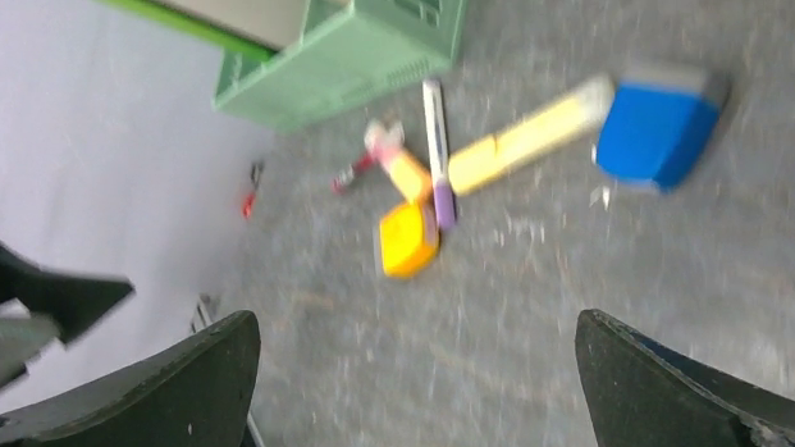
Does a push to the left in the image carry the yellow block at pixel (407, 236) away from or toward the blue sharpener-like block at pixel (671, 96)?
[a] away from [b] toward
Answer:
a
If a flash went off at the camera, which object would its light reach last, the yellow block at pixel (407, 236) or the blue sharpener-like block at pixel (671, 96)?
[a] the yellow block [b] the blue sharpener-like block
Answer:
a
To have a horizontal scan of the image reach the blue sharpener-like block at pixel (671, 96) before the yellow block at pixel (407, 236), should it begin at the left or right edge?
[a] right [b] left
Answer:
a
